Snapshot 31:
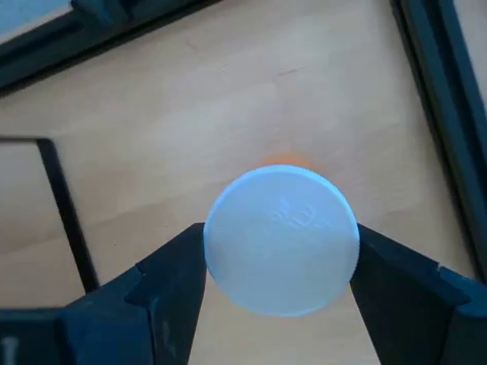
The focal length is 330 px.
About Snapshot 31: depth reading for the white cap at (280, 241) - 9 centimetres.
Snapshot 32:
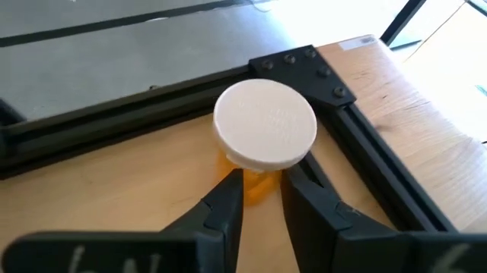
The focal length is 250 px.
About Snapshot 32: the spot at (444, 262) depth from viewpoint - 3 centimetres.
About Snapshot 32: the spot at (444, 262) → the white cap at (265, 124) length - 7 centimetres.
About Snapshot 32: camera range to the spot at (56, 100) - 100 centimetres.
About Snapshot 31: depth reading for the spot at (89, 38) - 18 centimetres.
